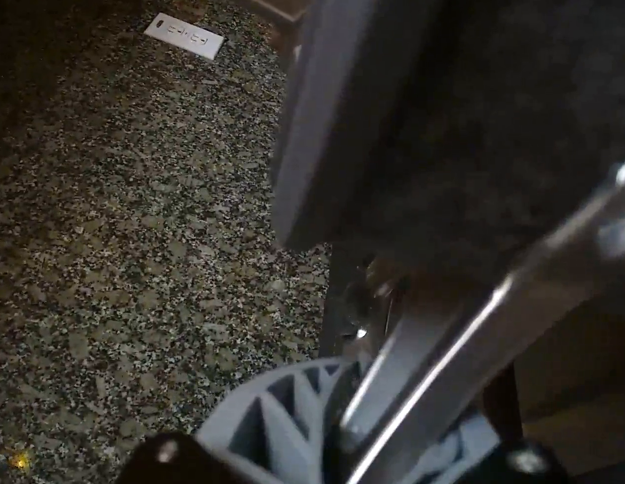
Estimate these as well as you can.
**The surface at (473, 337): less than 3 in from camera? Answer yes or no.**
Yes

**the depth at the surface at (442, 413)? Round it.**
Its depth is about 3 in.

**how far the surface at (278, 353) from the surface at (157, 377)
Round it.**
Best guess: 5 in.

